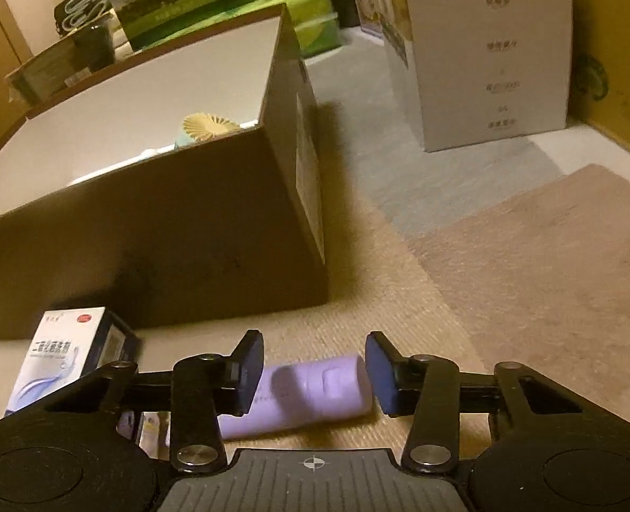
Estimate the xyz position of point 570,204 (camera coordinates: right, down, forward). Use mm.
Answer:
(174, -34, 229)

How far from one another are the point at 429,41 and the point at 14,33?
6.026 ft

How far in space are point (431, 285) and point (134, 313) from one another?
0.186 metres

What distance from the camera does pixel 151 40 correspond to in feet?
1.542

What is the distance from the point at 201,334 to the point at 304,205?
0.349 ft

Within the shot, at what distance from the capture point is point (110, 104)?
37.2cm

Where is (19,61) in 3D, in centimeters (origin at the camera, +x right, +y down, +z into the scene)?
(-130.3, -84.6, 123.0)

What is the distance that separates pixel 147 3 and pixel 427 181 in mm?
454

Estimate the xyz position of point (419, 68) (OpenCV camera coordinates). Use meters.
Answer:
(0.073, -0.130, 0.248)

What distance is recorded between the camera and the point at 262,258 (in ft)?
0.660

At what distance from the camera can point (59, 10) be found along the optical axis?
109.3 cm

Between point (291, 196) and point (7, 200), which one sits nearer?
point (291, 196)

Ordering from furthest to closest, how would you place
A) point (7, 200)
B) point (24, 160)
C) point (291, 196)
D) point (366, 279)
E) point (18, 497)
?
point (24, 160) > point (7, 200) > point (366, 279) > point (291, 196) > point (18, 497)

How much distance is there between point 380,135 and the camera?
13.09 inches

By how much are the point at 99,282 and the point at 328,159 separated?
0.205 m

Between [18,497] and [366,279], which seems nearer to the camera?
[18,497]

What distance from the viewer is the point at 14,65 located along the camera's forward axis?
48.31 inches

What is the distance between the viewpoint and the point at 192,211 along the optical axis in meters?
0.176

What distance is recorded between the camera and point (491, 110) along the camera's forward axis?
0.893 ft

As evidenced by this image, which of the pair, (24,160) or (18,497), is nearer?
(18,497)

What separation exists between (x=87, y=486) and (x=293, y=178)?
15.9 centimetres

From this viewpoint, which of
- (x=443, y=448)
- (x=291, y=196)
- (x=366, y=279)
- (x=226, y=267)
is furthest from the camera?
(x=366, y=279)

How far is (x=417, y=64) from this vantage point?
246 mm
